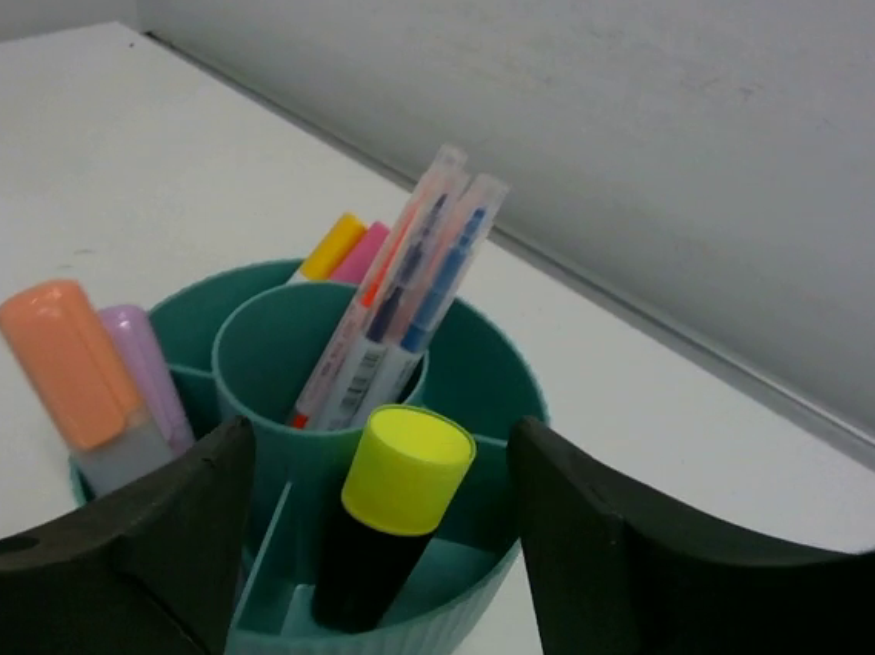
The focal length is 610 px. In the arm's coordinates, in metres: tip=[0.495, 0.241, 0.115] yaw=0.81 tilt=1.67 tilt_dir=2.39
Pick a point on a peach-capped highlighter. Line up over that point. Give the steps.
Peach-capped highlighter: pixel (49, 325)
Where the gripper would land: (382, 436)
Error right in the picture ≈ -0.088 m
Error up in the picture ≈ 0.026 m
Picture right, in the arm's axes = (cos(yaw), sin(yaw)) = (cos(0.81), sin(0.81)) = (0.689, 0.724)
Picture up, in the arm's axes = (-sin(yaw), cos(yaw)) = (-0.724, 0.689)
Move = error right × picture right + error up × picture up = -0.088 × (0.689, 0.724) + 0.026 × (-0.724, 0.689) = (-0.079, -0.046) m
Target = tip + move = (0.495, 0.241) + (-0.079, -0.046) = (0.416, 0.195) m
Distance to move = √((-0.079)² + (-0.046)²) = 0.091 m
Lined up before moving (within 0.02 m)? 0.091 ≥ 0.02, so no
